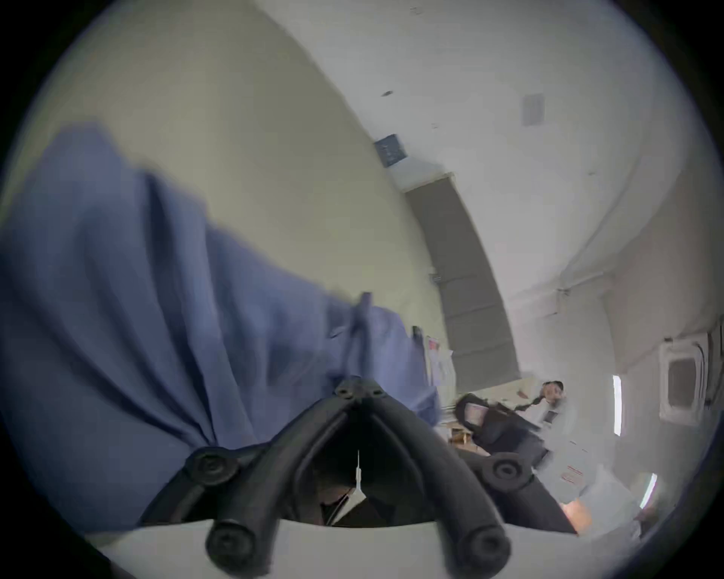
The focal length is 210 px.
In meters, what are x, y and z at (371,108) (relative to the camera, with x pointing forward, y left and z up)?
(0.748, -0.040, 0.836)

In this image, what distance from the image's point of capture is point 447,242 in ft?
3.132

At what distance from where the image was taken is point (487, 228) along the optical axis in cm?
174.4

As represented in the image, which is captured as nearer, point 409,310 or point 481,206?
point 409,310

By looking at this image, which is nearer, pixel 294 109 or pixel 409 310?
pixel 294 109

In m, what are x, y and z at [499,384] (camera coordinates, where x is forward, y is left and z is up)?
(0.700, -0.556, -0.383)

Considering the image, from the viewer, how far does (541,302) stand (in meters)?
3.763

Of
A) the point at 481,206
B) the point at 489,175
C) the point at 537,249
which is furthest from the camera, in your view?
the point at 537,249

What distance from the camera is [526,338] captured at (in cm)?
377.3

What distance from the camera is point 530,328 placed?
3782 mm

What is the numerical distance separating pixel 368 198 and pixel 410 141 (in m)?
0.820

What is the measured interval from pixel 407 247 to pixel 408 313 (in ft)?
0.841

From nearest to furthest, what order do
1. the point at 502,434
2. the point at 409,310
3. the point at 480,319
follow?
the point at 502,434, the point at 409,310, the point at 480,319

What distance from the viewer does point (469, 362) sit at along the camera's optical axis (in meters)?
0.771

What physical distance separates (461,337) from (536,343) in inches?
180.52

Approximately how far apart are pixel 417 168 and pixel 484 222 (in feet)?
3.108

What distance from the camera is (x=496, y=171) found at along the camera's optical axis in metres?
1.122

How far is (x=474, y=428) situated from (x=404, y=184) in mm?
1333

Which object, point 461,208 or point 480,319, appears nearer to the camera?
point 480,319

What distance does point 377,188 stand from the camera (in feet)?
1.787

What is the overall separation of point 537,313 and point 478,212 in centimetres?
392.6

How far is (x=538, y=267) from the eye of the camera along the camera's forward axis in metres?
2.898

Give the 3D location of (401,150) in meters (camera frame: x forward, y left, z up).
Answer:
(0.994, -0.210, 0.760)
